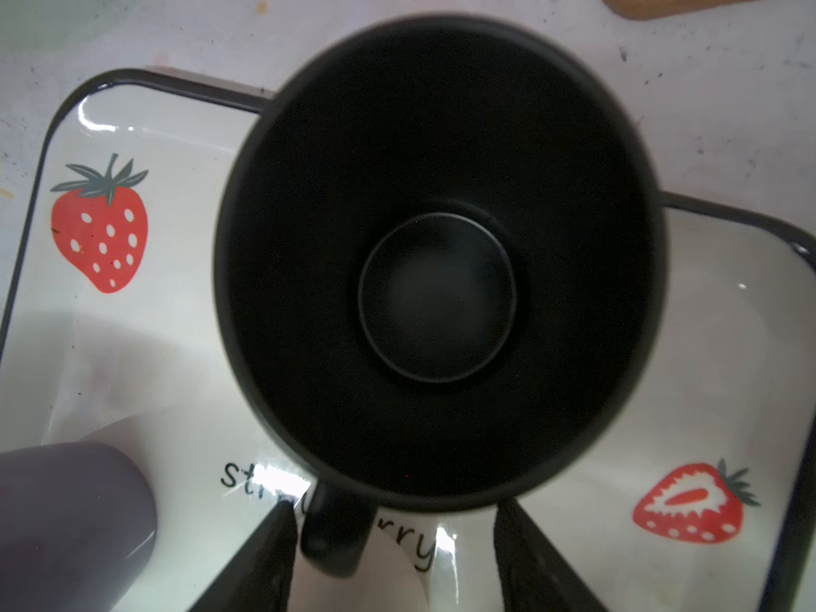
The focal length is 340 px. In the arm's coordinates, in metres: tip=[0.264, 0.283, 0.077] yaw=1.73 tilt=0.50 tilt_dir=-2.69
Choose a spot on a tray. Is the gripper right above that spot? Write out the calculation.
Tray: at (111, 368)
Where the gripper would land: (414, 442)
Offset right in the picture: about -0.155 m
Offset up in the picture: about 0.030 m
Picture right, in the arm's axes = (cos(yaw), sin(yaw)) = (cos(1.73), sin(1.73)) = (-0.159, 0.987)
Picture up, in the arm's axes = (-sin(yaw), cos(yaw)) = (-0.987, -0.159)
Move = offset right * picture right + offset up * picture up = -0.155 * (-0.159, 0.987) + 0.030 * (-0.987, -0.159) = (-0.005, -0.158) m
Goal = tip + move = (0.264, 0.283) + (-0.005, -0.158) = (0.259, 0.125) m
Distance to move = sqrt((-0.005)^2 + (-0.158)^2) = 0.158 m
Lined up (within 0.02 m)? 0.158 >= 0.02, so no
